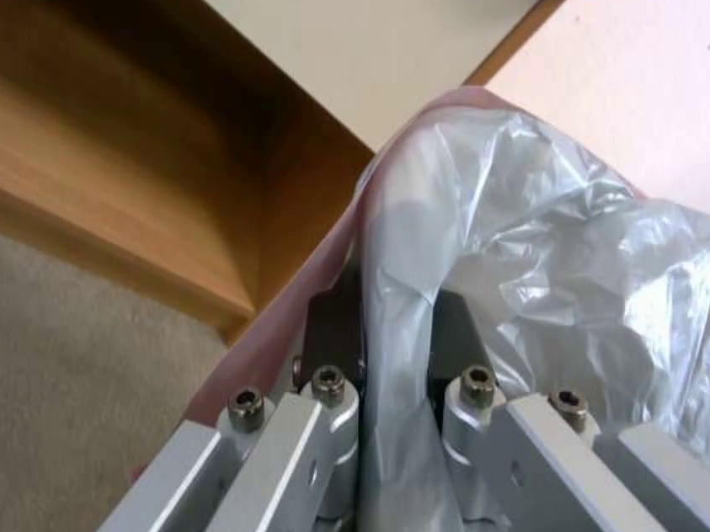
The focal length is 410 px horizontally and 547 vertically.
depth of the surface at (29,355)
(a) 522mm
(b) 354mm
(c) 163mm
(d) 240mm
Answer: (b) 354mm
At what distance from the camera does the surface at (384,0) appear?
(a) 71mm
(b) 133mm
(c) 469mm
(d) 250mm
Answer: (d) 250mm
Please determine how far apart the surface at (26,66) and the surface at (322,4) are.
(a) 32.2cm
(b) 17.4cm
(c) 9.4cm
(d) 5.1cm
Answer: (a) 32.2cm
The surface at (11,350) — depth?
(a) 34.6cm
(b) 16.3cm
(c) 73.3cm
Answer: (a) 34.6cm
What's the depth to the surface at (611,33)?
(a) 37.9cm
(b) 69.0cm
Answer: (b) 69.0cm
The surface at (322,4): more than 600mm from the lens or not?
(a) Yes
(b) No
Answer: (b) No
